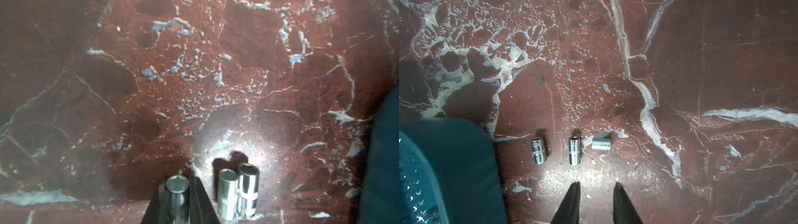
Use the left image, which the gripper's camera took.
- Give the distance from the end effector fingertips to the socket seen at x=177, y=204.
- 1.0 centimeters.
